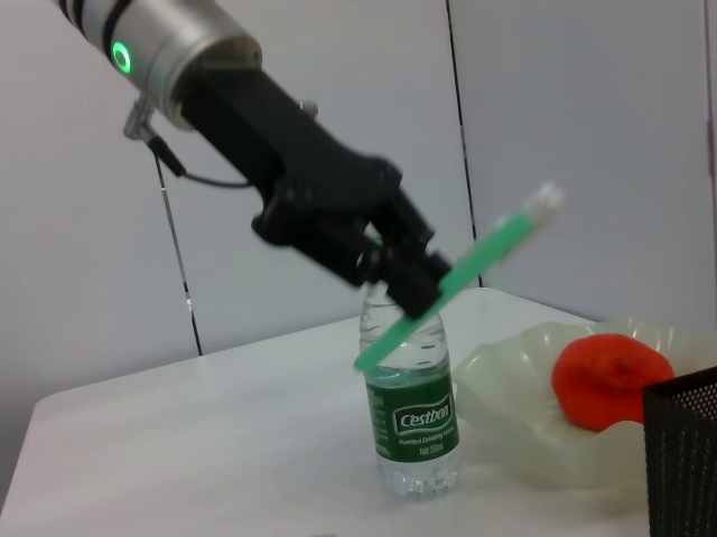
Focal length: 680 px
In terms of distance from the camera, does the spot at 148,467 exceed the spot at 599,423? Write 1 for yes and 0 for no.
1
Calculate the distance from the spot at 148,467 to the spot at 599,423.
Around 14.5 inches.
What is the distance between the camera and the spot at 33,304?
Around 31.8 inches.
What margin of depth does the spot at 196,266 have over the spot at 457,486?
Around 15.3 inches.
